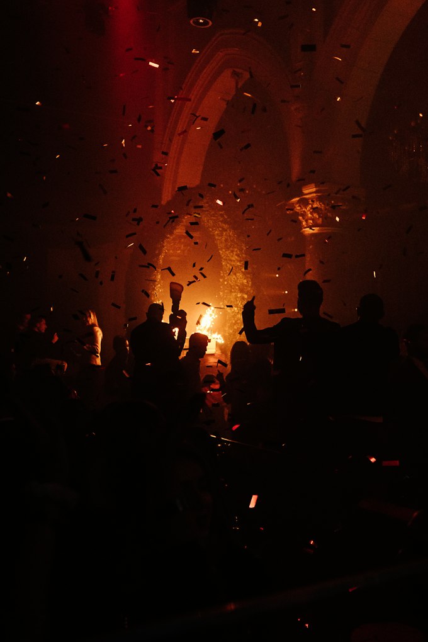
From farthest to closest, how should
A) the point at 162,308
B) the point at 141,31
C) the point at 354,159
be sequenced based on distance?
the point at 141,31 > the point at 354,159 > the point at 162,308

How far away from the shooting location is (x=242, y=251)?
11.7m

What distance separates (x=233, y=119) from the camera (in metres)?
13.1

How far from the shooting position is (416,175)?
9.00 meters

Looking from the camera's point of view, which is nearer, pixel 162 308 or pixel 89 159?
pixel 162 308

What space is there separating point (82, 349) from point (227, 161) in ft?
17.9

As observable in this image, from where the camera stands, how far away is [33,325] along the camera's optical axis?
25.2 ft

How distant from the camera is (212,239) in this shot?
12795 mm

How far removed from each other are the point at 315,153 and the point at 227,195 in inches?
177

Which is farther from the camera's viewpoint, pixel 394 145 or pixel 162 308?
pixel 394 145

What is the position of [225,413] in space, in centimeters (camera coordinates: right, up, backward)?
(15, -118, -918)

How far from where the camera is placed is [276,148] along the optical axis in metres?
12.3

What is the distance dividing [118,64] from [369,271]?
271 inches

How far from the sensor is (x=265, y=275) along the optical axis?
36.3ft

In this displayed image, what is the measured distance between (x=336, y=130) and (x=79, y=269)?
5869mm

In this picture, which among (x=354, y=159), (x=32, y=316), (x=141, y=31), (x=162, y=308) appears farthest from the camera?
(x=141, y=31)

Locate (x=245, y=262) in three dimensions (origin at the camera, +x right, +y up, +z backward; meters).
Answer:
(0.45, 0.83, -10.09)

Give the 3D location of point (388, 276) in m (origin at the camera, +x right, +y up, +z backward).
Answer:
(2.35, 0.60, -9.63)

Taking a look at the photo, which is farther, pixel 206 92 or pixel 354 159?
pixel 206 92

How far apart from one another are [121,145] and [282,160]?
310 centimetres

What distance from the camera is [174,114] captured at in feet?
40.0

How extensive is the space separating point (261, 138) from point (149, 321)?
8.67 meters

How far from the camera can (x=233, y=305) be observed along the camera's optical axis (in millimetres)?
11814
